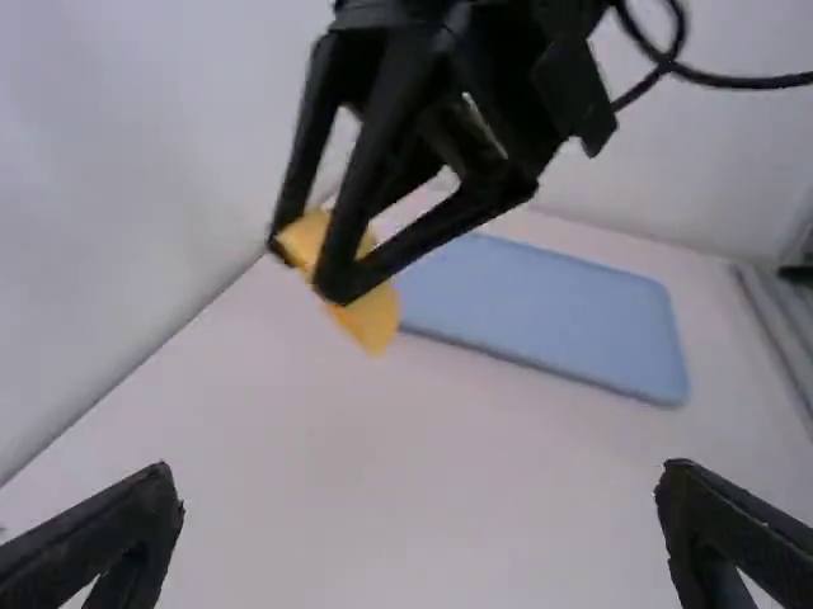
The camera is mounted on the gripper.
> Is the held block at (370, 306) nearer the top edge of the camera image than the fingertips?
Yes
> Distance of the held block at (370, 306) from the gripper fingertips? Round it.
About 9 cm
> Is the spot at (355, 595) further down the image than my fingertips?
Yes
